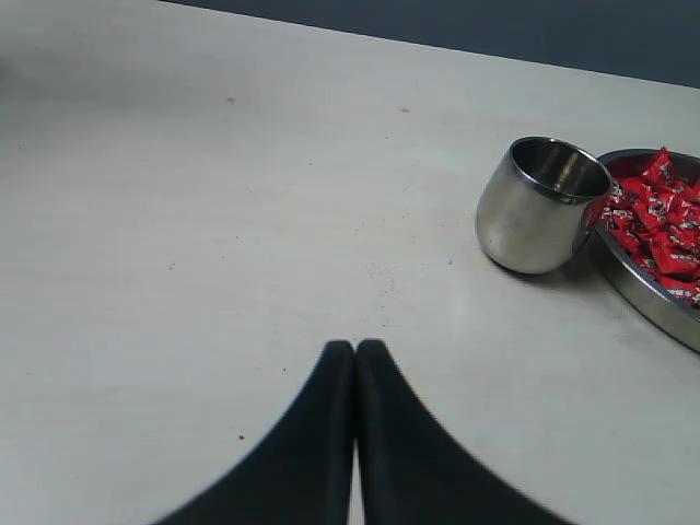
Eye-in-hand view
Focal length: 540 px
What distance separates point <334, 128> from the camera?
About 50.7 cm.
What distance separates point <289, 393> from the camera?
About 28.8 cm.
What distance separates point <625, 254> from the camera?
About 38.8 cm.
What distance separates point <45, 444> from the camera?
About 24.2 cm.
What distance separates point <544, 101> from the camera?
About 65.2 cm.
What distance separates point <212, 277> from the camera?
About 34.1 cm.
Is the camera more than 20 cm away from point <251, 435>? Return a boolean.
True
